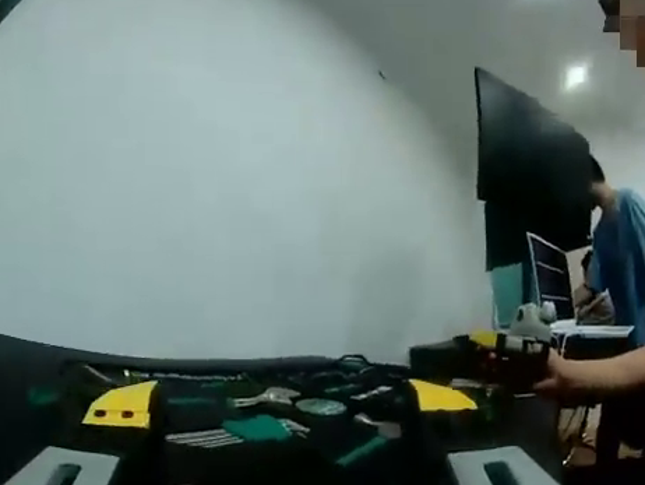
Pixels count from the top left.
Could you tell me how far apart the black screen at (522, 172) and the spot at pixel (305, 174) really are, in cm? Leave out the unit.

67.9

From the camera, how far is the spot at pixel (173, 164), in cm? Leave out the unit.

63.1

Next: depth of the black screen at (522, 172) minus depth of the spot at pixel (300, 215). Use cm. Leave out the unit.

-28.2

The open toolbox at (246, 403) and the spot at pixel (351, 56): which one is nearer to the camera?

open toolbox at (246, 403)

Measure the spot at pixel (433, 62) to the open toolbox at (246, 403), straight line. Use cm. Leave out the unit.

198.4

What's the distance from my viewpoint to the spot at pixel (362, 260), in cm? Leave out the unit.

112.9

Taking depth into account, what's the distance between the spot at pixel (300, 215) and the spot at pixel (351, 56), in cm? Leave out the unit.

103.1

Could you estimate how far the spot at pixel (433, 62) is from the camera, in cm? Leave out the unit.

152.4

